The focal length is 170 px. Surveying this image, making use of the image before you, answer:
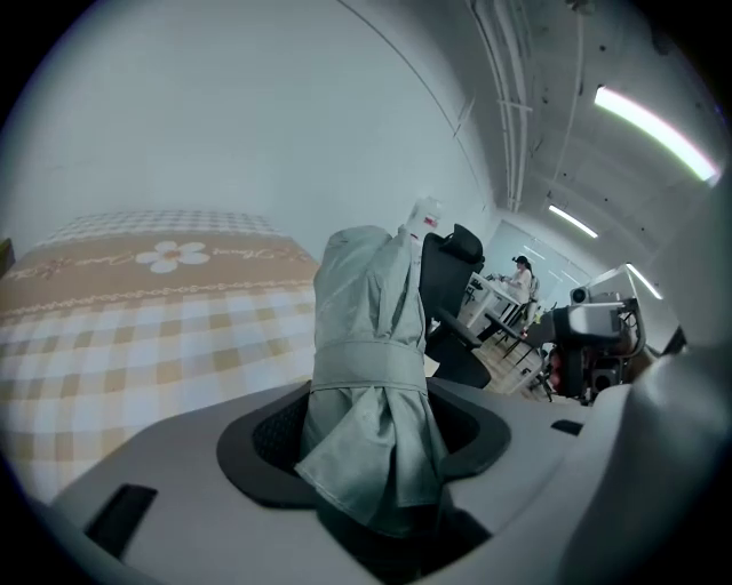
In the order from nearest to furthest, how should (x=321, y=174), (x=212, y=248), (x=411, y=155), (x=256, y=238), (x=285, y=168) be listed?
(x=212, y=248), (x=256, y=238), (x=285, y=168), (x=321, y=174), (x=411, y=155)

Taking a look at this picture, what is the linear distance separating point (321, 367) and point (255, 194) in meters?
1.011

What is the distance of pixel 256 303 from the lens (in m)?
0.269

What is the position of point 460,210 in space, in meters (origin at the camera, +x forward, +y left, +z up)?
(2.292, -1.442, 1.262)

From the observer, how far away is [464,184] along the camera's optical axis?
2.003m

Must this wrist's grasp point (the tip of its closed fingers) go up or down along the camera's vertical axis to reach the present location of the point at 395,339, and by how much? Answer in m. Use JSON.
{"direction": "up", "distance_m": 0.027}

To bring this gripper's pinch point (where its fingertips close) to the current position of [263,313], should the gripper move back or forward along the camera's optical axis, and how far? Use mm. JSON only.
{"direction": "forward", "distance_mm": 146}

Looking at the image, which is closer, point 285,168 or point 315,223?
point 285,168

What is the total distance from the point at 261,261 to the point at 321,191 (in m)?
0.814

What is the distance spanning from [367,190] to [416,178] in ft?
1.993

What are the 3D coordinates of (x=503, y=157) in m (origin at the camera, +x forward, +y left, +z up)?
(2.311, -2.727, 2.701)

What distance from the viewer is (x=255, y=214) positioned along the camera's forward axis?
766 mm

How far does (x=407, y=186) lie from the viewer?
1411mm

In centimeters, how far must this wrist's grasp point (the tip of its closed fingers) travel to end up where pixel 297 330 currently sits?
18.7

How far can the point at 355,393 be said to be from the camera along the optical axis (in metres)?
0.082

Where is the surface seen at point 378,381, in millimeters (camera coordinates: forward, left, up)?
(83, -6, -45)

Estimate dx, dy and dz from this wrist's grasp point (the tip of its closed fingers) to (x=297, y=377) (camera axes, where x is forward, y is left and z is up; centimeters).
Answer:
(8.1, 9.1, -5.1)

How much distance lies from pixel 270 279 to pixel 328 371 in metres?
0.324

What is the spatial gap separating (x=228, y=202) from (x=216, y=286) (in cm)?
72.2

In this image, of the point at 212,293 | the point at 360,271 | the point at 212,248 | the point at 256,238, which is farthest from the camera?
the point at 256,238

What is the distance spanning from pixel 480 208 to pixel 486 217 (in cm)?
70.4

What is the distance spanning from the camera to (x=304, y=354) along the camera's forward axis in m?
0.225

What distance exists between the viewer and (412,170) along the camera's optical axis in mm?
1332

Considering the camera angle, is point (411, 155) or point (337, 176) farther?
point (411, 155)

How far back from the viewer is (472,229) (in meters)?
3.016

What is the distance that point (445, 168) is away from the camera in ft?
5.161

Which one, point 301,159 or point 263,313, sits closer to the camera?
point 263,313
